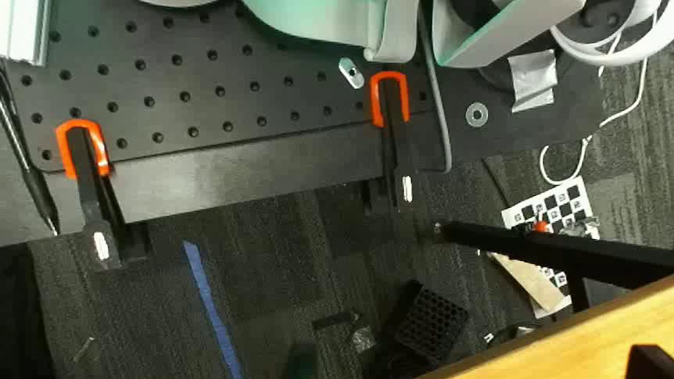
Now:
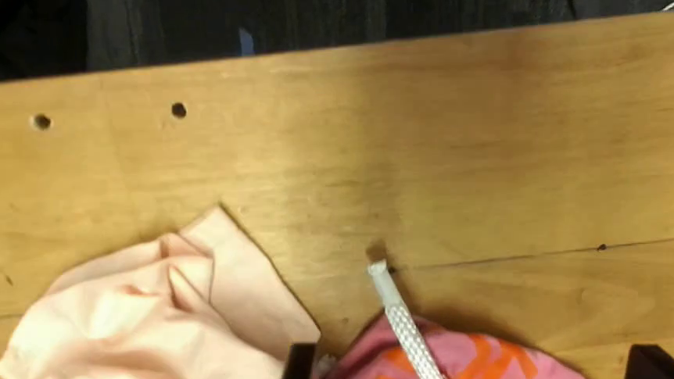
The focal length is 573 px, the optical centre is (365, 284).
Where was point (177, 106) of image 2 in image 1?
out of view
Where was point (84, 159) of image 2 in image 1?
out of view
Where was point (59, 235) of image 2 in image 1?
out of view
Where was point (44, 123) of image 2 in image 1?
out of view
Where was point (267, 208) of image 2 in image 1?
out of view
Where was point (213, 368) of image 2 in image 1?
out of view
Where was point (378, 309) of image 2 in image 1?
out of view
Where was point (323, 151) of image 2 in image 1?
out of view
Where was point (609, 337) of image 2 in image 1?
out of view
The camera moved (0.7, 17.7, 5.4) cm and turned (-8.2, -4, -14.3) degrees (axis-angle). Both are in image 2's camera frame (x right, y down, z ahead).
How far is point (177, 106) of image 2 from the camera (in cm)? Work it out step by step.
Same point in image 1: out of view, so can't triangulate
Depth by eye: about 34.2 cm
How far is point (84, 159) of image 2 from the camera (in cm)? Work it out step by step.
Same point in image 1: out of view, so can't triangulate
Depth by eye: about 34.7 cm
